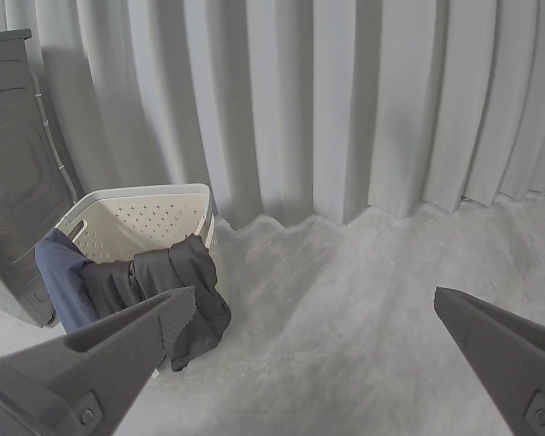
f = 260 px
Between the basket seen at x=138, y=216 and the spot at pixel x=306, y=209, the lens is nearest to the basket seen at x=138, y=216.
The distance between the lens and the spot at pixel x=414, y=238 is 881 millimeters.
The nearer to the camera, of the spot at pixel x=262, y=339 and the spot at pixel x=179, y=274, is the spot at pixel x=179, y=274.
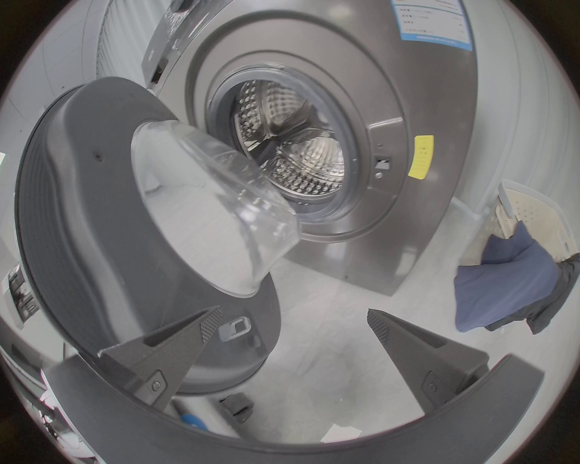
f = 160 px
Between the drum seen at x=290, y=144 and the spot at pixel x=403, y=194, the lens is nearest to the spot at pixel x=403, y=194.
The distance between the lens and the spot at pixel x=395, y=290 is 397 millimeters.
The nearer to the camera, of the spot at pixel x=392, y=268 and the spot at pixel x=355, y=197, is the spot at pixel x=355, y=197.
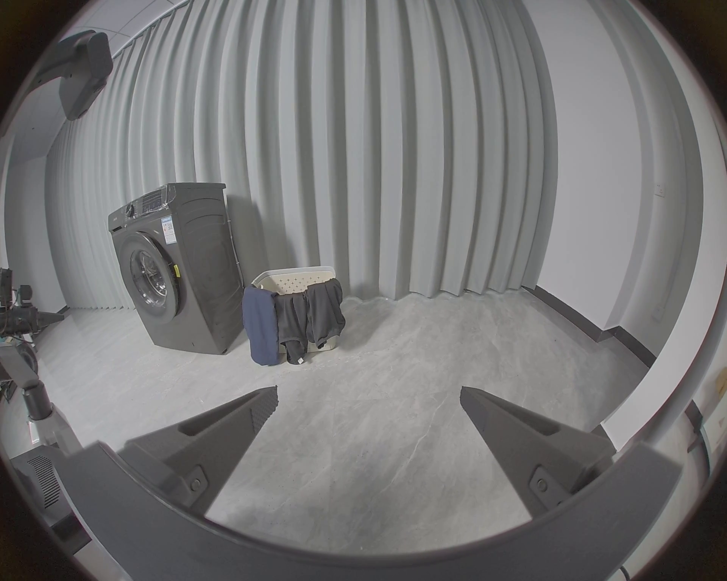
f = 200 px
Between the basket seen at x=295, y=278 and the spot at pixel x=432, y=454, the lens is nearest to the spot at pixel x=432, y=454.
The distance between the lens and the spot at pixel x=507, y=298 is 1353 millimeters.
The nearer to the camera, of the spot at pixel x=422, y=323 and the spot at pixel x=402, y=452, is the spot at pixel x=402, y=452.
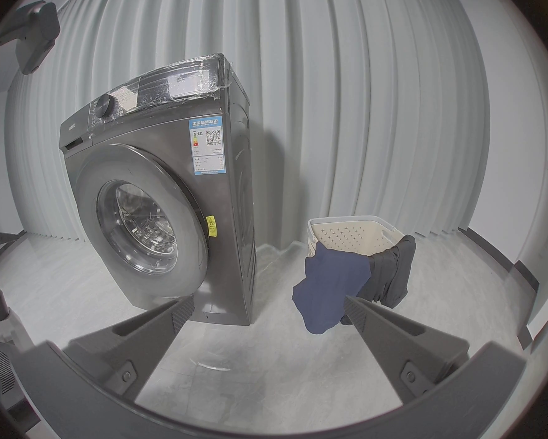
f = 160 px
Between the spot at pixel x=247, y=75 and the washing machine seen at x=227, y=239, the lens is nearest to the washing machine seen at x=227, y=239.
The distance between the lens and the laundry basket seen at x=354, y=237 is 743 millimeters.
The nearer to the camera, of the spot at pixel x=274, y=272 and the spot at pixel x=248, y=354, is the spot at pixel x=248, y=354.
